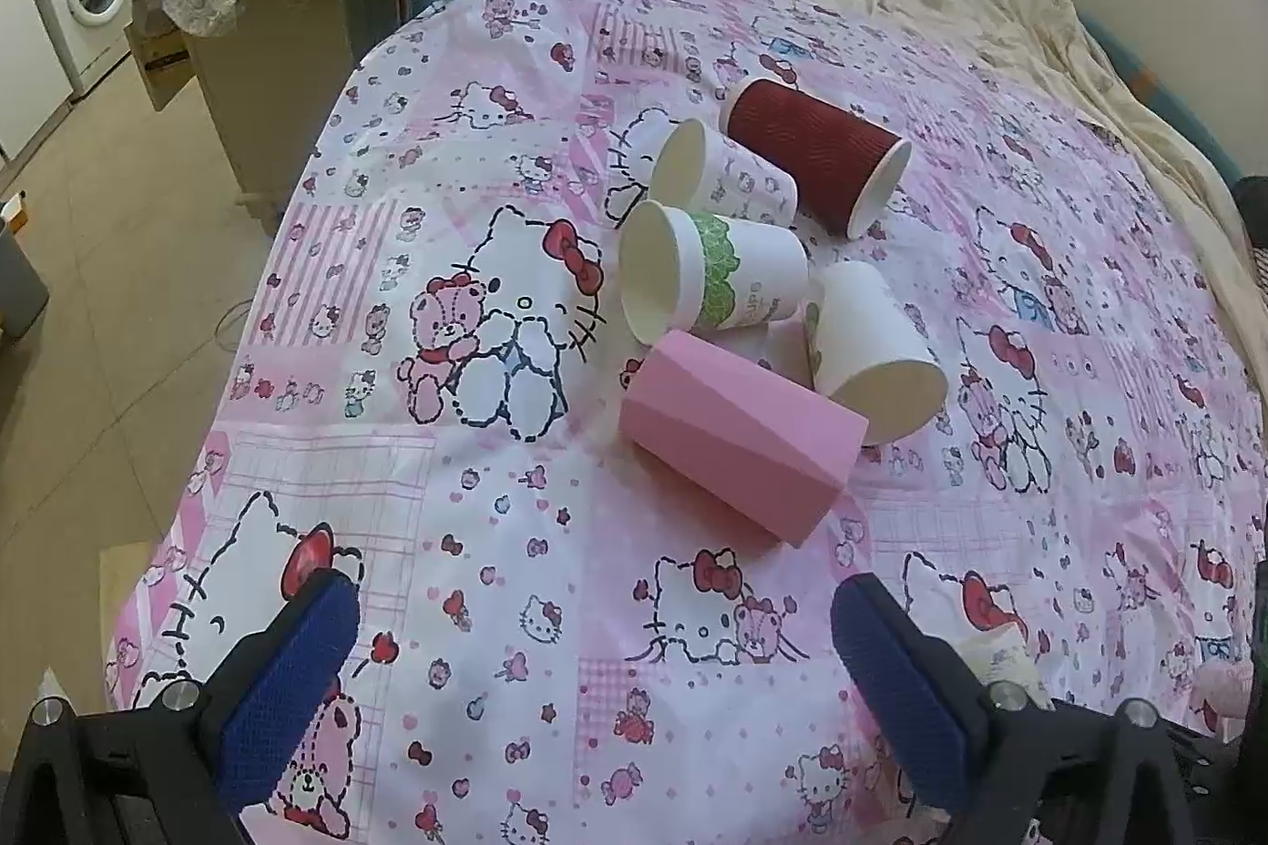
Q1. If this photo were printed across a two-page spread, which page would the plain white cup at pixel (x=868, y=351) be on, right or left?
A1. right

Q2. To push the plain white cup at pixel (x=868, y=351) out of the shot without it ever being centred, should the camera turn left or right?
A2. left

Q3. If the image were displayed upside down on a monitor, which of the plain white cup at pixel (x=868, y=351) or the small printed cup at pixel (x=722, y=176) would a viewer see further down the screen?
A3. the small printed cup

